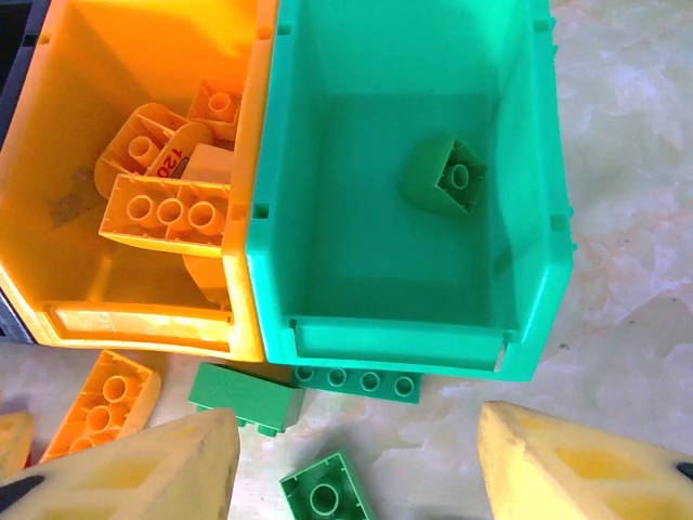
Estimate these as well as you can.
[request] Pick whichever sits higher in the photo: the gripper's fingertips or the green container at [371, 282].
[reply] The green container at [371, 282]
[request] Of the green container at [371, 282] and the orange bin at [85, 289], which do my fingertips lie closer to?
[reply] The green container
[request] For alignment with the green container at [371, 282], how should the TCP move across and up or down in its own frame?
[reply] Right: 1.0 cm and down: 3.6 cm
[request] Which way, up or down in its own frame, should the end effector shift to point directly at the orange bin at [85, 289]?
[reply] Down
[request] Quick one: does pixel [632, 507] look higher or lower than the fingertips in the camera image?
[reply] Lower
